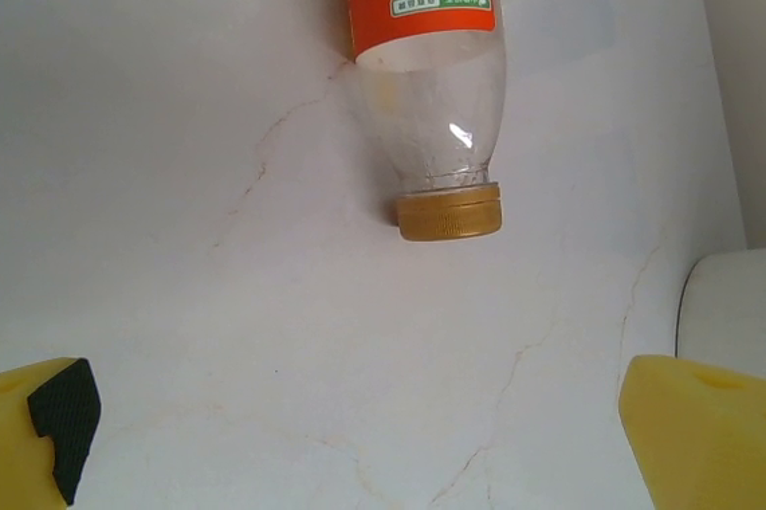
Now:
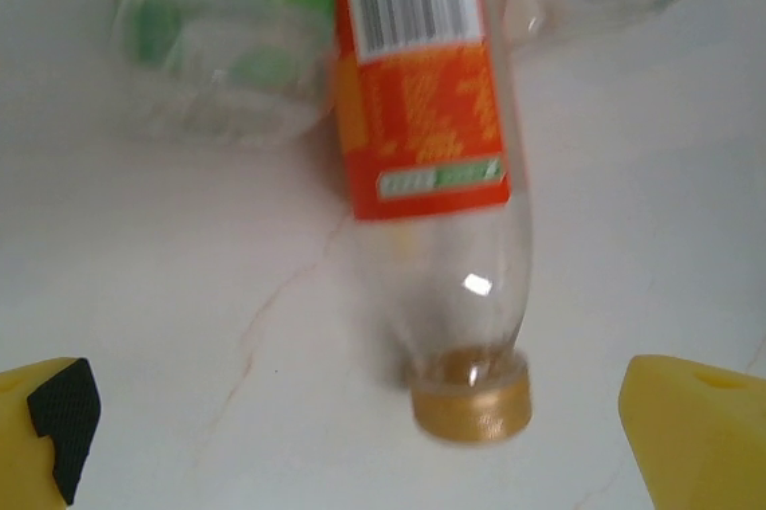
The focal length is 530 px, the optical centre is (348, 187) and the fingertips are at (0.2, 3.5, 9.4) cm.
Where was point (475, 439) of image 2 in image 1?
[454, 235]
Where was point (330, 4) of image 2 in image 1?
out of view
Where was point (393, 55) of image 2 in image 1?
out of view
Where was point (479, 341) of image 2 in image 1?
[462, 156]
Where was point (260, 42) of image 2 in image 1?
out of view
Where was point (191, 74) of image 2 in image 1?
out of view
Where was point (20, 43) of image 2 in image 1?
out of view
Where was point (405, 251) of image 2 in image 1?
[408, 68]
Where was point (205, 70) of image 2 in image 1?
out of view
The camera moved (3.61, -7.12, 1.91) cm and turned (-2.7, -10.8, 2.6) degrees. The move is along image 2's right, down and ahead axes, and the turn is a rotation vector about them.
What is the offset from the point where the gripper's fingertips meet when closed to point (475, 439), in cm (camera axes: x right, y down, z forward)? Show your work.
In image 1: (454, 235)
Lens distortion: small
Without the rotation = (454, 235) rotated by (2.7, 10.8, -2.6) degrees = (564, 204)
Shift in y = 204 - 439 = -235 px
Pixels from centre = 204 - 187 = 17 px
Depth = (focal length * move down - pixels from centre * move ahead) / shift = (530 * (-7.12) - 17 * 1.91) / (-235) = (-3773.6 - 32.47) / (-235) = -3806.07 / (-235) = 16.2 cm
Right of the camera = (x - centre x) * depth / focal length = (475 - 348) * 16.2 / 530 = 3.9 cm
Down from the camera = (y - centre y) * depth / focal length = (439 - 187) * 16.2 / 530 = 7.7 cm
From the fingertips = (right, down, depth) - fingertips = (3.9, 7.7, 16.2) - (0.2, 3.5, 9.4) = (3.7, 4.2, 6.8) cm
Would closing now pinch that exact spot? no
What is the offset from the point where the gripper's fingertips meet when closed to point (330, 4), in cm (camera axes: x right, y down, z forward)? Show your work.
In image 1: out of view, so can't triangulate
Depth by eye: about 13.8 cm
Right of the camera = (x - centre x) * depth / focal length = (330 - 348) * 13.8 / 530 = -0.5 cm
Down from the camera = (y - centre y) * depth / focal length = (4 - 187) * 13.8 / 530 = -4.8 cm
From the fingertips = (right, down, depth) - fingertips = (-0.5, -4.8, 13.8) - (0.2, 3.5, 9.4) = (-0.7, -8.3, 4.4) cm
Would closing now pinch that exact spot? no
